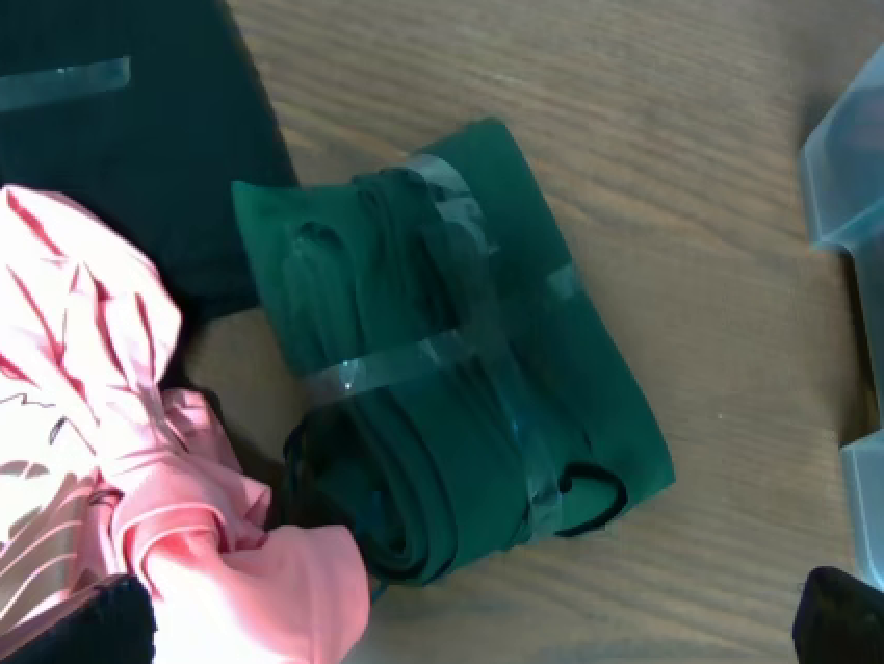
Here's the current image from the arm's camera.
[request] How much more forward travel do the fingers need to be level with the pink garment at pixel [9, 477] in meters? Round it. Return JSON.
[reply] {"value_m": 0.11}
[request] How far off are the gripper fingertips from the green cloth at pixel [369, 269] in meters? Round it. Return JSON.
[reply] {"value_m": 0.17}
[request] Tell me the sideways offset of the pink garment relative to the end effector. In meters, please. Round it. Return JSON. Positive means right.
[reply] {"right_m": -0.15}
